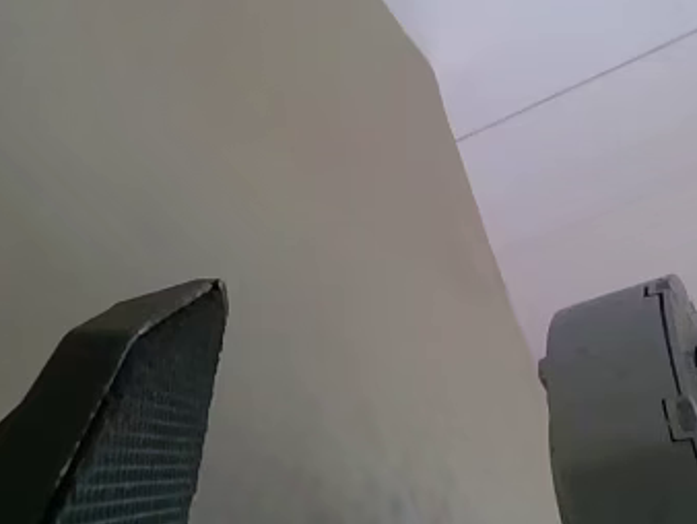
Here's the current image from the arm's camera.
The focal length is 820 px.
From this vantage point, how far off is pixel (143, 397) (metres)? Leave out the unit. 0.079
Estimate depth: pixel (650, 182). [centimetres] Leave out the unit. 87.2
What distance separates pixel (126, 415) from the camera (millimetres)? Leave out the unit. 74
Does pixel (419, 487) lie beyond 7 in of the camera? yes
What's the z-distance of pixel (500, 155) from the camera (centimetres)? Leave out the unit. 83.8
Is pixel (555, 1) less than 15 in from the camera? no
